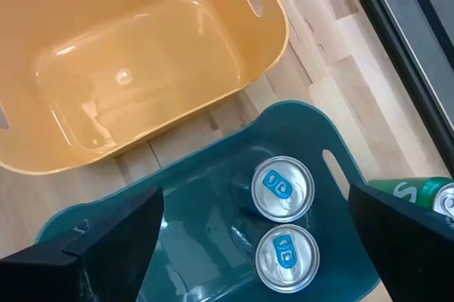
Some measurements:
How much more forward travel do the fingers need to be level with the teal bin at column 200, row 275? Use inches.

6.3 in

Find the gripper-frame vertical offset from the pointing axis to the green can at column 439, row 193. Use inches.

down by 2.8 in

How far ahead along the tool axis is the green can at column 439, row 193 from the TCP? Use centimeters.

13.1 cm

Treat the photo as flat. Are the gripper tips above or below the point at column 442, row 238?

above

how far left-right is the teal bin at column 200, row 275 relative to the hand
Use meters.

left by 0.052 m

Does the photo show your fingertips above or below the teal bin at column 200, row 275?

above

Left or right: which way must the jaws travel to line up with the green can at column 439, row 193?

right

